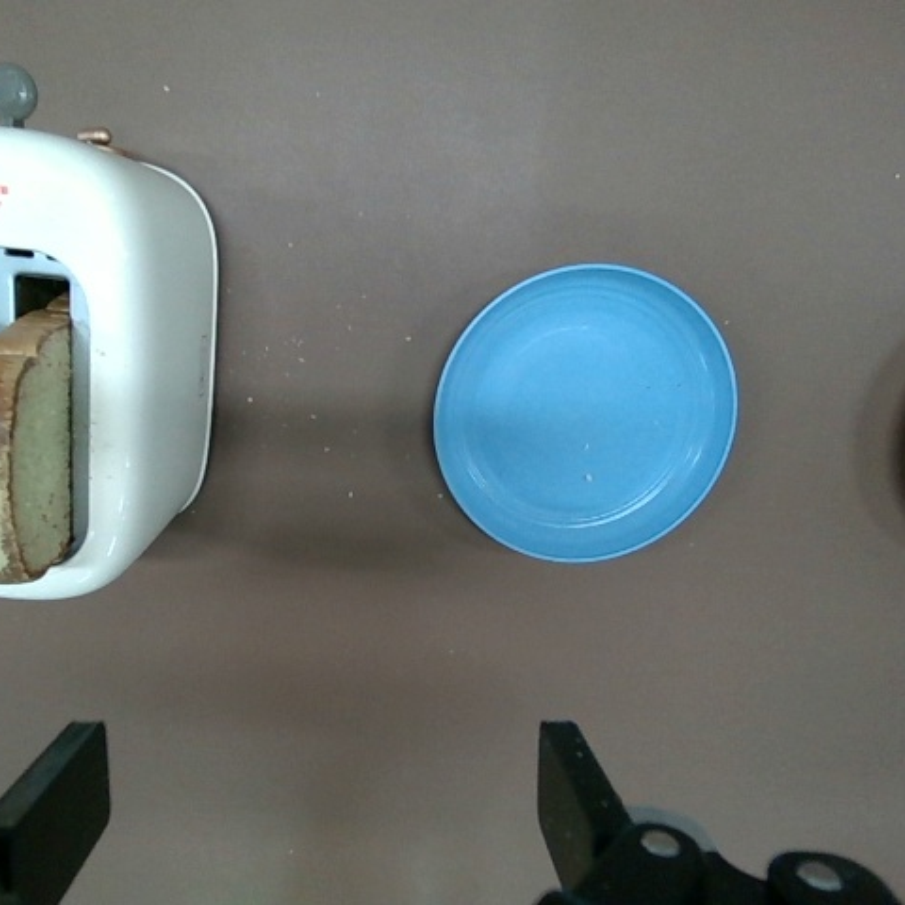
Input: Which vertical edge of the picture, left or right, is nearest to the toaster?
Output: left
Input: Would a small move of the gripper to the camera's right take it farther from the toaster?
Output: yes
